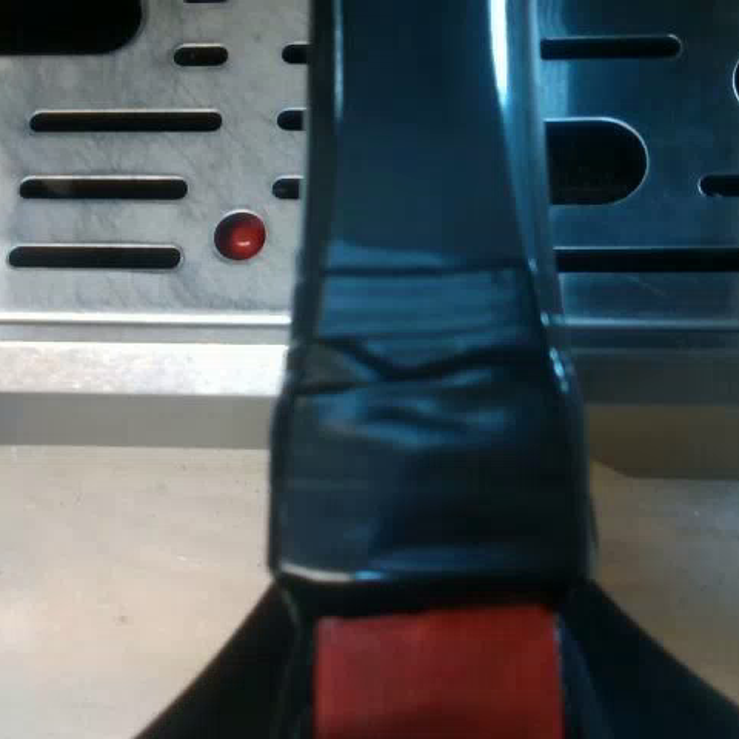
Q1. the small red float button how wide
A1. 1.1 centimetres

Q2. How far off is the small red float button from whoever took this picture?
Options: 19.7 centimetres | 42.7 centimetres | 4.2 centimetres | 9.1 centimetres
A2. 19.7 centimetres

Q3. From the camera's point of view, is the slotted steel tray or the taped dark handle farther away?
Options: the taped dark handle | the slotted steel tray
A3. the slotted steel tray

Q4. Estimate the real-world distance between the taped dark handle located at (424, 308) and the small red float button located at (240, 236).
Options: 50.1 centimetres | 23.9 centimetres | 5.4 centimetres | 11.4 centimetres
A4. 11.4 centimetres

